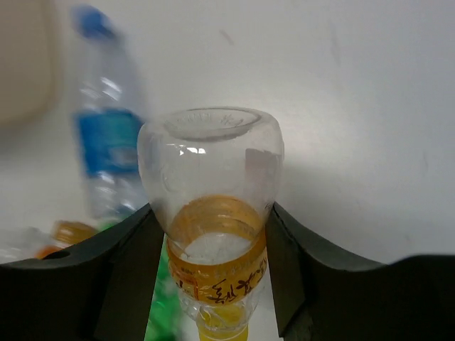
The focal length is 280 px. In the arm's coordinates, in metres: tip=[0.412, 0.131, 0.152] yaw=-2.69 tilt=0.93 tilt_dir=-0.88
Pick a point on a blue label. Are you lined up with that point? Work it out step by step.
Blue label: at (108, 134)
Going straight down, the gripper lands at: (263, 191)
Gap right in the picture ≈ -0.142 m
Gap up in the picture ≈ 0.056 m
Picture right, in the arm's axes = (cos(yaw), sin(yaw)) = (cos(-2.69), sin(-2.69)) = (-0.900, -0.436)
Picture up, in the arm's axes = (-sin(yaw), cos(yaw)) = (0.436, -0.900)
Move = gap right · picture right + gap up · picture up = -0.142 · (-0.900, -0.436) + 0.056 · (0.436, -0.900) = (0.152, 0.012) m
Target = tip + move = (0.412, 0.131) + (0.152, 0.012) = (0.564, 0.143) m
Distance to move = √(0.152² + 0.012²) = 0.152 m
Lined up (within 0.02 m)? 0.152 ≥ 0.02, so no
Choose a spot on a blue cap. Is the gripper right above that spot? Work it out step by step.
Blue cap: at (92, 24)
Going straight down, the gripper lands at: (263, 191)
Gap right in the picture ≈ -0.176 m
Gap up in the picture ≈ 0.176 m
Picture right, in the arm's axes = (cos(yaw), sin(yaw)) = (cos(-2.69), sin(-2.69)) = (-0.900, -0.436)
Picture up, in the arm's axes = (-sin(yaw), cos(yaw)) = (0.436, -0.900)
Move = gap right · picture right + gap up · picture up = -0.176 · (-0.900, -0.436) + 0.176 · (0.436, -0.900) = (0.235, -0.082) m
Target = tip + move = (0.412, 0.131) + (0.235, -0.082) = (0.647, 0.049) m
Distance to move = √(0.235² + (-0.082)²) = 0.249 m
Lined up (within 0.02 m)? 0.249 ≥ 0.02, so no
